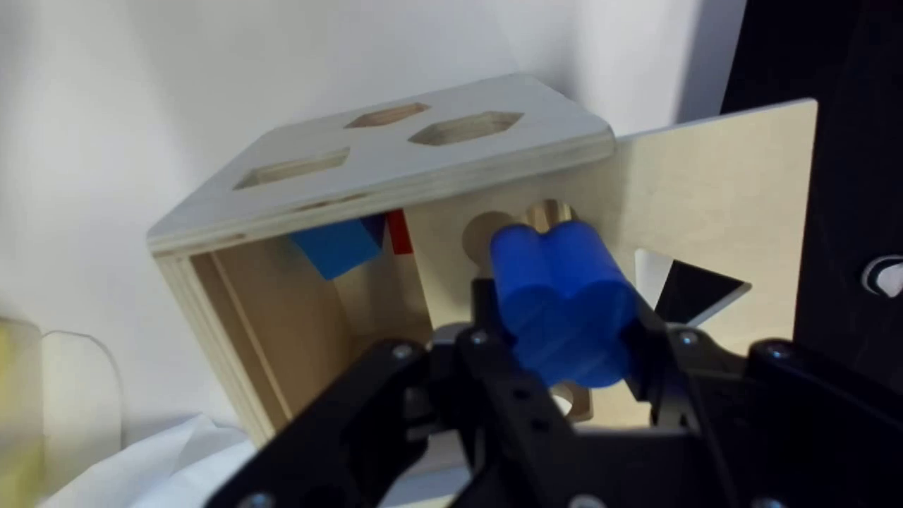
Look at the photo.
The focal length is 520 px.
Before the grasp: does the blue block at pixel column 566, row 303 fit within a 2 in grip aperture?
Yep
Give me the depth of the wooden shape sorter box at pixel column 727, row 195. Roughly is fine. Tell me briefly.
It's about 7 in away.
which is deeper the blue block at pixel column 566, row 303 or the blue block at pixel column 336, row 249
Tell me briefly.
That's the blue block at pixel column 336, row 249.
